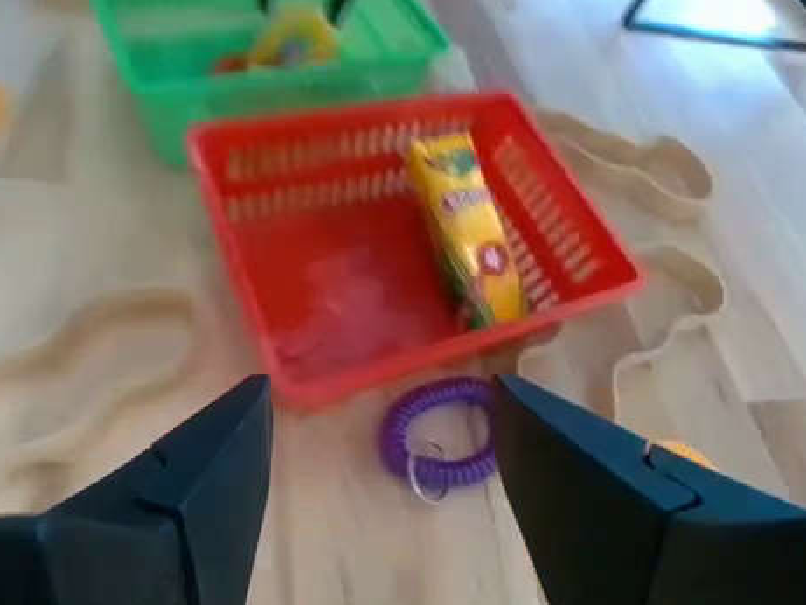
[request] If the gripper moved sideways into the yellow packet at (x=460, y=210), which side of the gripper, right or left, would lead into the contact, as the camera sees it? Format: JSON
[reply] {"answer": "right"}
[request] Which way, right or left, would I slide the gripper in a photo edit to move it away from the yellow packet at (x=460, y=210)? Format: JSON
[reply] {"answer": "left"}
